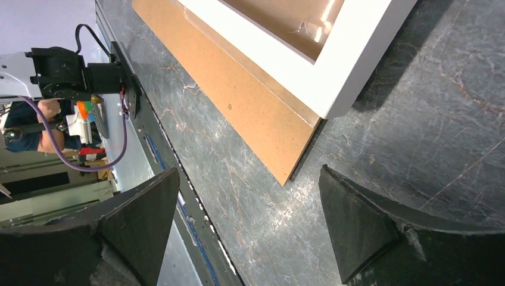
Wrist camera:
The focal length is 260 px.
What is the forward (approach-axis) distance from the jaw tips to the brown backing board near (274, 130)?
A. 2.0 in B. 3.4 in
A

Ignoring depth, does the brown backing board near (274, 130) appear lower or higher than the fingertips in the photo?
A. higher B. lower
A

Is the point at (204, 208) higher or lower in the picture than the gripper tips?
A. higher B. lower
B

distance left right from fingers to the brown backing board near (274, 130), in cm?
right by 1.9 cm

